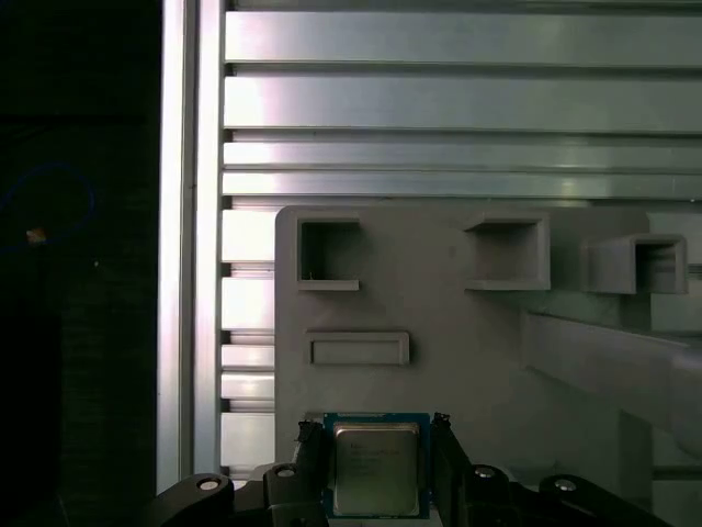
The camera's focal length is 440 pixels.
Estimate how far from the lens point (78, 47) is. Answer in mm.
1125 millimeters
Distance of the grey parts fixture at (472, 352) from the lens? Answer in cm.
25 centimeters
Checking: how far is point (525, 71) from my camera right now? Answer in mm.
261 millimeters
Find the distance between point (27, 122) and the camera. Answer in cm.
112 centimeters
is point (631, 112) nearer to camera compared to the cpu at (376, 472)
No
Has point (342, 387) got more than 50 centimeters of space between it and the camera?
No
